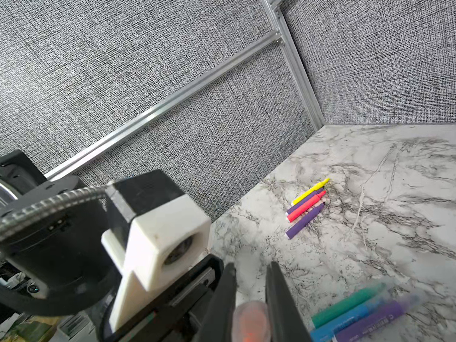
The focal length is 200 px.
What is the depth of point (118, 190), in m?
0.092
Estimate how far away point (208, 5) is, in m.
0.677
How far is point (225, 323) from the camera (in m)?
0.063
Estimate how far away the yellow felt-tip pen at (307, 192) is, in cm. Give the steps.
Real size ≈ 12.0 cm
Endpoints: (291, 203), (329, 178)
Apparent size = sqrt((329 - 291)^2 + (203 - 178)^2) = 45 px
Distance from the camera = focal length * real size / apparent size = 200 * 12.0 / 45 = 53.3 cm
